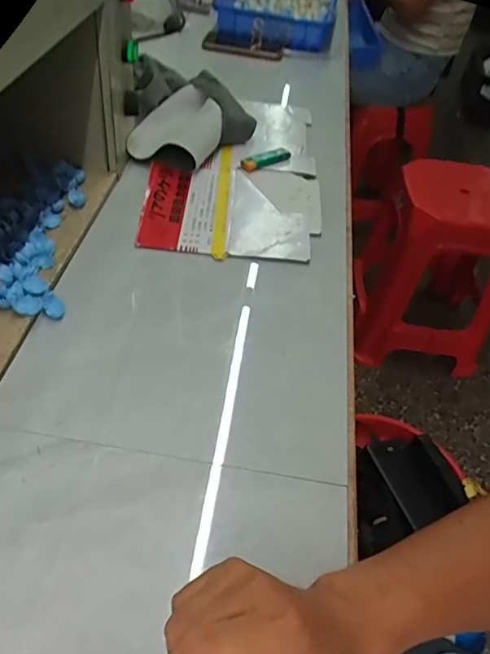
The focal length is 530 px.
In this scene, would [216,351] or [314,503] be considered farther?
[216,351]

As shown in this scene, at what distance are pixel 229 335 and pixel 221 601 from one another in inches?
10.64

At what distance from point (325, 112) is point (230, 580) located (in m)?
0.815

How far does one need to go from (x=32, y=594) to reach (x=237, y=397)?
20.9 centimetres

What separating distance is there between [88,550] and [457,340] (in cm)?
124.6

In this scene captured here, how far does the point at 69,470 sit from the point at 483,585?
1.029 ft

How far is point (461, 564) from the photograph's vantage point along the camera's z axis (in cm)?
36.6

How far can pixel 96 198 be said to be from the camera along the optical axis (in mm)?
657

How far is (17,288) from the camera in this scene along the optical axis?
1.664 ft

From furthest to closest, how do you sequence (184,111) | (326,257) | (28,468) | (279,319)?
(184,111)
(326,257)
(279,319)
(28,468)

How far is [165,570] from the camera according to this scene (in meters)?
0.370

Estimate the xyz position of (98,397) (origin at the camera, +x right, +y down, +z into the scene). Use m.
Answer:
(-0.129, 0.063, 0.467)

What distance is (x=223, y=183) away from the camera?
27.78 inches

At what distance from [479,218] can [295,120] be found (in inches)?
23.85

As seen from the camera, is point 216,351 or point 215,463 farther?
point 216,351

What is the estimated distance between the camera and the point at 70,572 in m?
0.359

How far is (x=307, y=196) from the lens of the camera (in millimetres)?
703

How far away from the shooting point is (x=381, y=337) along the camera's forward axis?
4.757ft

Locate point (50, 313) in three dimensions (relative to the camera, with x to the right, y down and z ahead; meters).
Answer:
(-0.191, -0.013, 0.521)

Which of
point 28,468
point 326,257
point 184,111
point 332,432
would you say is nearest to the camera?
point 28,468

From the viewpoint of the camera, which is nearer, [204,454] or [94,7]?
[204,454]

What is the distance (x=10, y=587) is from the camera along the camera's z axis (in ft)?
1.141

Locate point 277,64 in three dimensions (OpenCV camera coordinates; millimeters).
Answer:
(62, -506, 1047)
